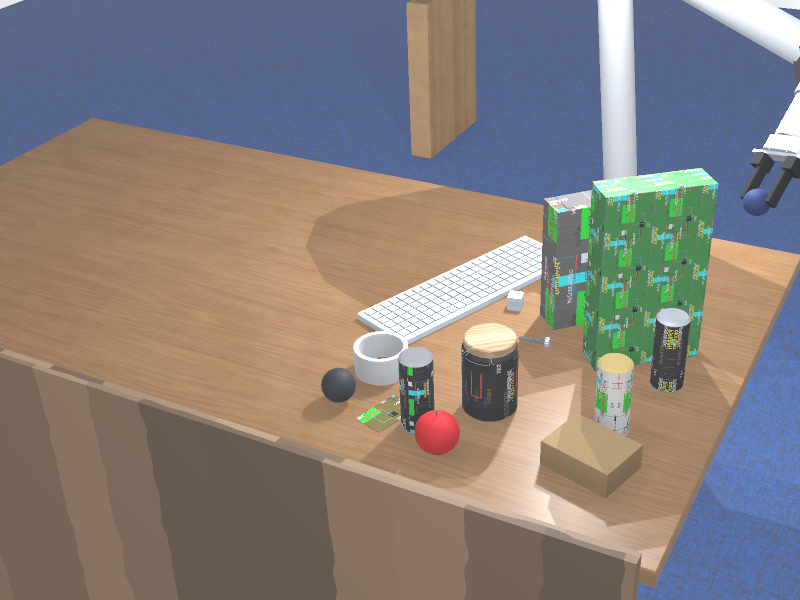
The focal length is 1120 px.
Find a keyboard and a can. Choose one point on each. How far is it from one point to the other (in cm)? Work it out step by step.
Keyboard: pixel (458, 291), depth ≈ 208.2 cm
Can: pixel (415, 385), depth ≈ 169.5 cm
Gap in the image plane ≈ 16.8 cm
Depth gap = 208.2 − 169.5 = 38.7 cm
Total distance = √(gap in the image plane² + depth gap²) = √(16.8² + 38.7²) = 42.2 cm
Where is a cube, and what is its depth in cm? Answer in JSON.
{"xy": [515, 300], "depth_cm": 203.6}
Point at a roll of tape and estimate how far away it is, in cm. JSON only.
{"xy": [377, 349], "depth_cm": 192.7}
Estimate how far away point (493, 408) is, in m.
1.748
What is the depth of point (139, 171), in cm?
263.9
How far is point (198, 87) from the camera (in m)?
5.112
